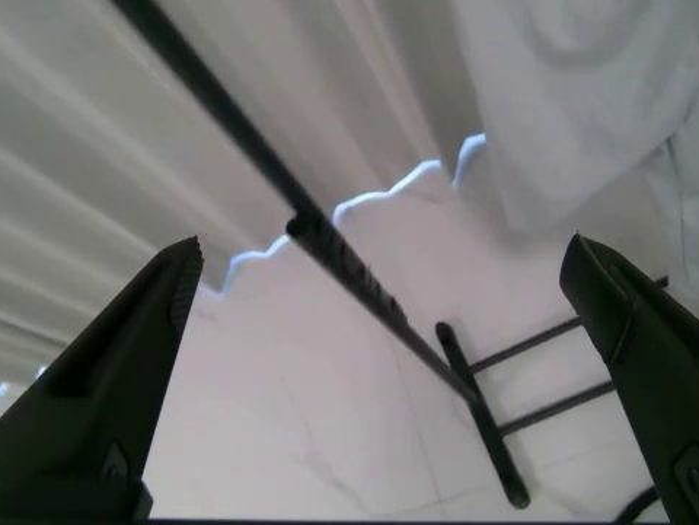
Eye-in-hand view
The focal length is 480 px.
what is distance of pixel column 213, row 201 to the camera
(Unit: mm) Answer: approximately 1303 millimeters
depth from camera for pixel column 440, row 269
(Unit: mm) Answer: approximately 1243 millimeters
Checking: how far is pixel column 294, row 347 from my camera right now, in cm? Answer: approximately 132.8 centimeters
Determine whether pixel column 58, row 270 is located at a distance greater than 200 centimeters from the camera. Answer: nope
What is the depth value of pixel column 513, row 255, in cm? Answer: approximately 117.2 centimeters
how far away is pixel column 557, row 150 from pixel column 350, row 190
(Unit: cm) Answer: approximately 87.4 centimeters
